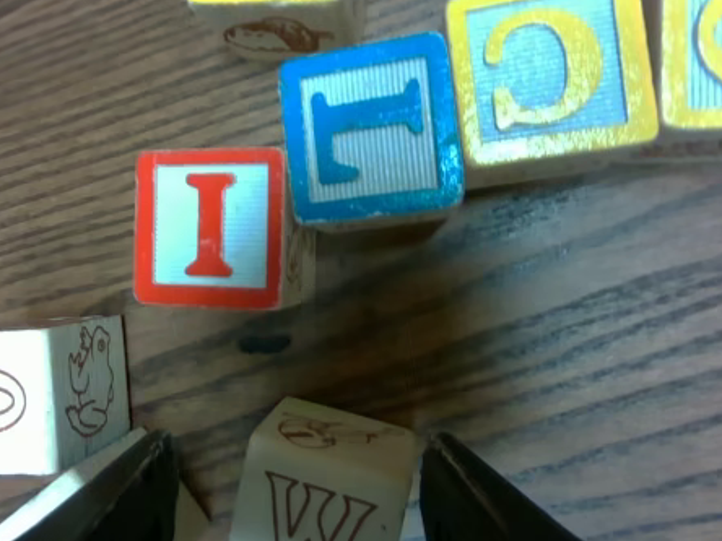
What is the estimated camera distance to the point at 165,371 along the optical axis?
129mm

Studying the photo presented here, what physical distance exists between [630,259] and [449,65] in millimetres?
59

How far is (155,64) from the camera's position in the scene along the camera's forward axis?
5.10 inches

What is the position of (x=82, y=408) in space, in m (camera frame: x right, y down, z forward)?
(-0.062, 0.031, 0.111)

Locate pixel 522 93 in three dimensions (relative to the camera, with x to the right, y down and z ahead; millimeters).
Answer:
(26, -29, 90)

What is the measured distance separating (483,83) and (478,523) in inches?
2.65

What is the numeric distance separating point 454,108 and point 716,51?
3.9cm

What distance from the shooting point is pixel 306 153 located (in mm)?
94

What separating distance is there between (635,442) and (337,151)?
88mm

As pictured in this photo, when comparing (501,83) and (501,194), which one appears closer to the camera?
(501,83)

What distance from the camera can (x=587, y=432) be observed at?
11.9 centimetres

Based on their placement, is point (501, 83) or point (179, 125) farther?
point (179, 125)

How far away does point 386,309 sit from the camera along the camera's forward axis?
123 mm

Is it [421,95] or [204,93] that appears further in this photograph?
[204,93]

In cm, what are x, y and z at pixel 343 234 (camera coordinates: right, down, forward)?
(-0.4, -0.8, 12.3)

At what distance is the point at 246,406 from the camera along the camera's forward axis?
0.127 meters

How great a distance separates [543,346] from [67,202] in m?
0.123

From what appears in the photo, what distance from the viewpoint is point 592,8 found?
89mm

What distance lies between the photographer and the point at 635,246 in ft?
0.386

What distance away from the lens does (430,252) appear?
0.121 metres

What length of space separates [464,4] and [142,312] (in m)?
0.100
